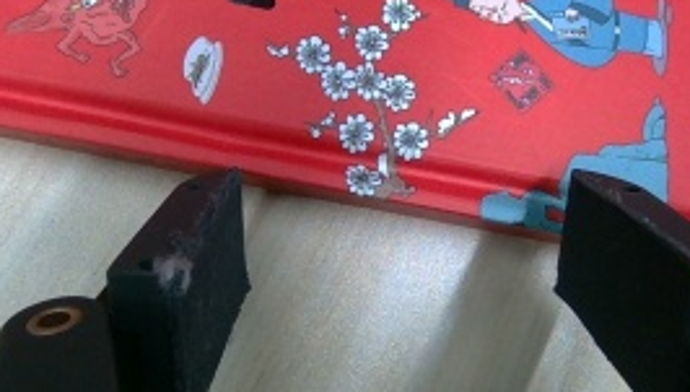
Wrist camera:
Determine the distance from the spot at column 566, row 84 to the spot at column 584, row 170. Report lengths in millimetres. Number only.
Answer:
17
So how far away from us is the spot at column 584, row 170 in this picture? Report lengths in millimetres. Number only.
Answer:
88
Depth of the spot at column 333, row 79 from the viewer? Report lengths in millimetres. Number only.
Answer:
93
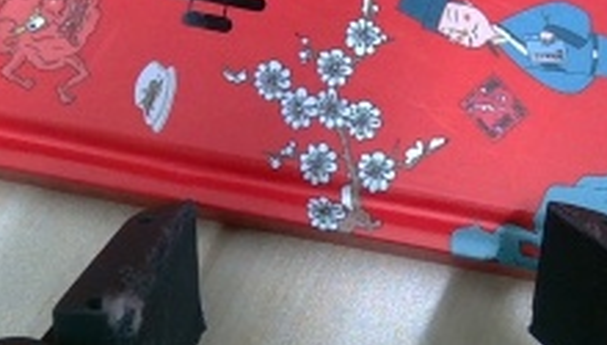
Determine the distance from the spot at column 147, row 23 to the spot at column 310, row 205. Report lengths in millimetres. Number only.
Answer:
39
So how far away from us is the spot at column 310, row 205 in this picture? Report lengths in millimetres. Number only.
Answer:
91
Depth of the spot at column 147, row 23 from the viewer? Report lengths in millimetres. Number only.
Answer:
97
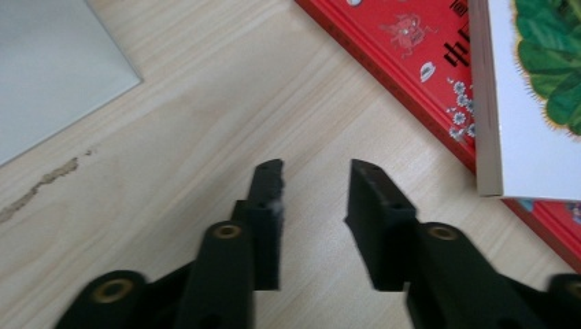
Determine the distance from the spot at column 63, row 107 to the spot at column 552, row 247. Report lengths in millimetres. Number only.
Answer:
269
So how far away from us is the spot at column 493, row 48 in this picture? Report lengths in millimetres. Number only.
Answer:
154
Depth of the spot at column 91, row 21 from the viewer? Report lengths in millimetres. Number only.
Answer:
151
